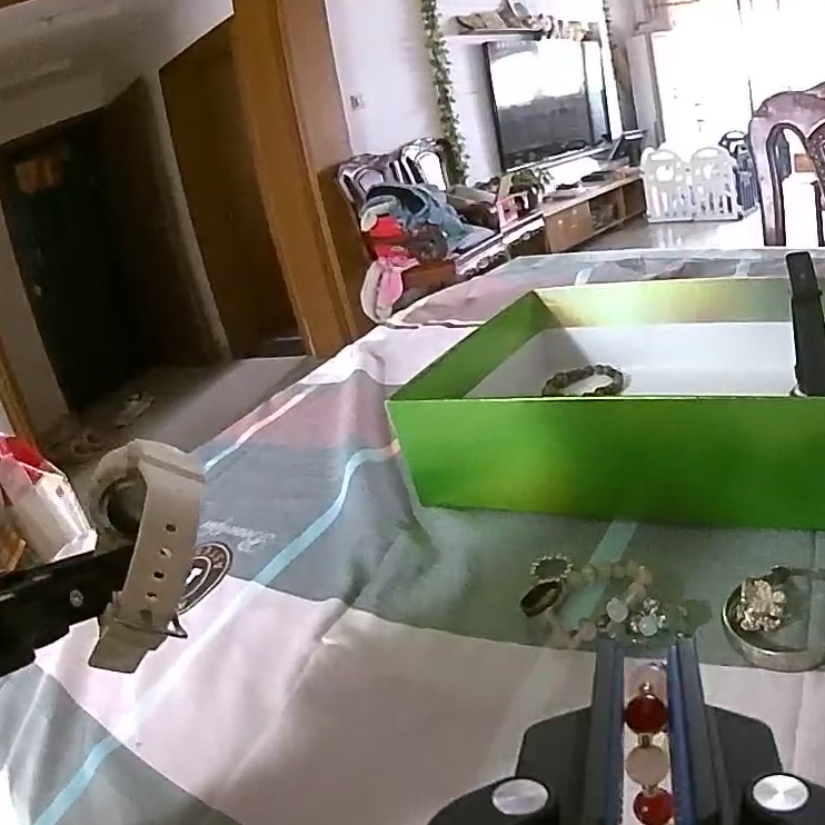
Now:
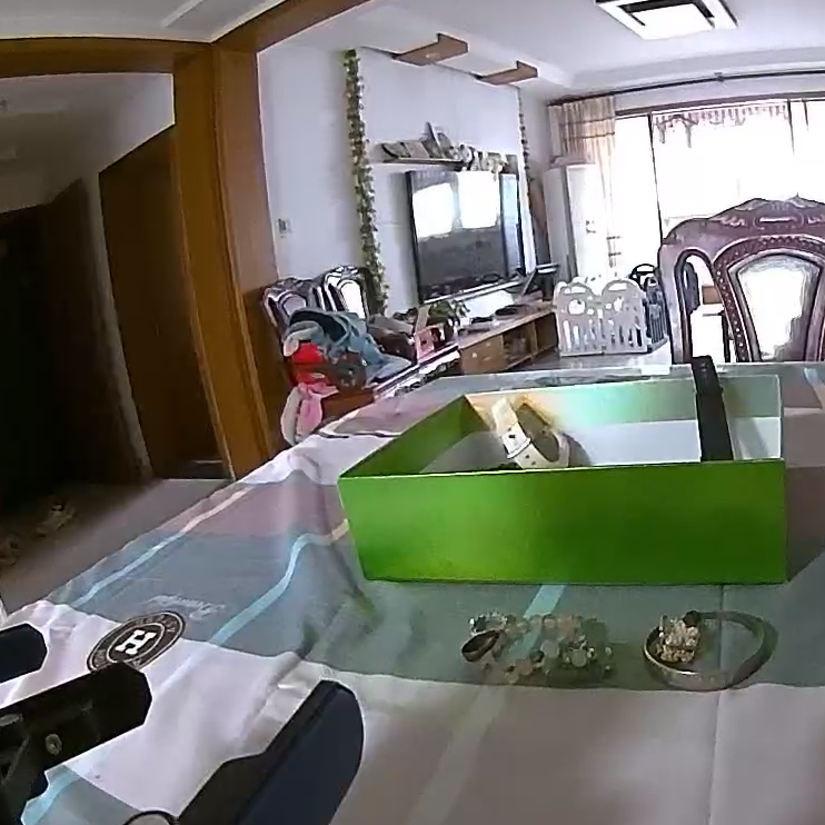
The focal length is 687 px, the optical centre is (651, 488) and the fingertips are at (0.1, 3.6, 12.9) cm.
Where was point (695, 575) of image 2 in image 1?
[784, 517]
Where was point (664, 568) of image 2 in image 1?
[749, 508]
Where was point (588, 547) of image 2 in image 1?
[664, 480]
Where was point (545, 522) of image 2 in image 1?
[615, 451]
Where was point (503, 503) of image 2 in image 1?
[568, 429]
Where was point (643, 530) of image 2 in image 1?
[726, 465]
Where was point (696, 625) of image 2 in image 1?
[782, 587]
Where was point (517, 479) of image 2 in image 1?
[583, 405]
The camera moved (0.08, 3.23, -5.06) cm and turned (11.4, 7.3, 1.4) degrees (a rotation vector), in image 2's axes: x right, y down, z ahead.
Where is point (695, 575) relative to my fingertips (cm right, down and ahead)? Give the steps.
Match in image 1: (784, 517)
Lens distortion: small
With the camera's turn undone = (784, 517) rotated by (-11.4, -7.3, -1.4) degrees = (699, 653)
Parallax in y = 653 − 575 = 78 px
Pixels from centre = 653 − 488 = 165 px
Depth = (focal length × move down − pixels from centre × move ahead) / parallax = (687 × 3.23 − 165 × (-5.06)) / 78 = (2219.01 − (-834.9)) / 78 = 3053.91 / 78 = 39.2 cm
Right of the camera = (x − centre x) × depth / focal length = (695 − 651) × 39.2 / 687 = 2.5 cm
Down from the camera = (y − centre y) × depth / focal length = (575 − 488) × 39.2 / 687 = 5.0 cm
Offset = (right, down, depth) − fingertips = (2.5, 5.0, 39.2) − (0.1, 3.6, 12.9) = (2.4, 1.4, 26.3) cm
Between the fingers? no
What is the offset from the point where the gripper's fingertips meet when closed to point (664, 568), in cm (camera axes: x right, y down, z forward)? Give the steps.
Match in image 1: (749, 508)
Lens distortion: small
With the camera's turn undone = (749, 508) rotated by (-11.4, -7.3, -1.4) degrees = (664, 645)
Parallax in y = 645 − 568 = 77 px
Pixels from centre = 645 − 488 = 157 px
Depth = (focal length × move down − pixels from centre × move ahead) / parallax = (687 × 3.23 − 157 × (-5.06)) / 77 = (2219.01 − (-794.42)) / 77 = 3013.43 / 77 = 39.1 cm
Right of the camera = (x − centre x) × depth / focal length = (664 − 651) × 39.1 / 687 = 0.7 cm
Down from the camera = (y − centre y) × depth / focal length = (568 − 488) × 39.1 / 687 = 4.6 cm
Offset = (right, down, depth) − fingertips = (0.7, 4.6, 39.1) − (0.1, 3.6, 12.9) = (0.6, 1.0, 26.2) cm
Between the fingers? no
